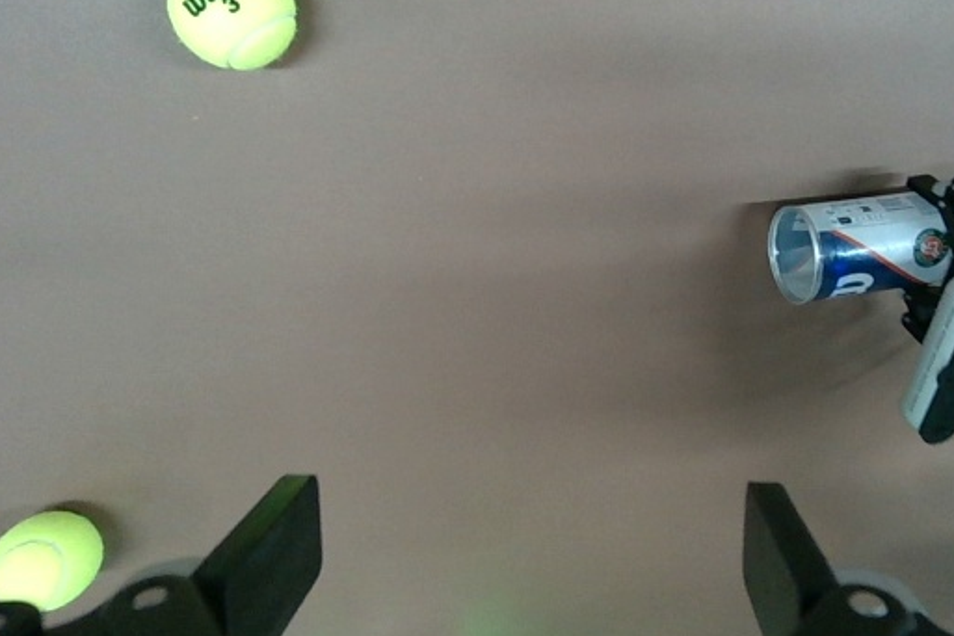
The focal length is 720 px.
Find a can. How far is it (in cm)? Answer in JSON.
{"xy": [852, 246], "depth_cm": 51.6}
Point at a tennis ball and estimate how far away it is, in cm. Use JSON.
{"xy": [231, 4], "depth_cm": 39.6}
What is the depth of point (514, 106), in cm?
50.8
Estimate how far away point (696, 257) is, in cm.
57.6
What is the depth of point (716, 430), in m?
0.635
